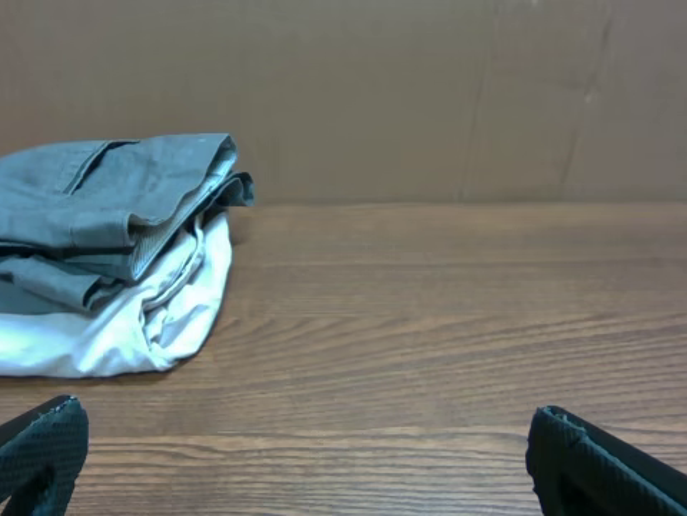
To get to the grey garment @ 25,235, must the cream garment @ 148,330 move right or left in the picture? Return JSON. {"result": "left"}
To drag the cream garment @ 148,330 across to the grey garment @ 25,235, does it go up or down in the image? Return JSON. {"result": "up"}
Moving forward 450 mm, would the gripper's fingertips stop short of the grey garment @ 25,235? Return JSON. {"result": false}
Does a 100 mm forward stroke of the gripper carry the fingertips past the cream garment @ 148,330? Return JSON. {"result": false}
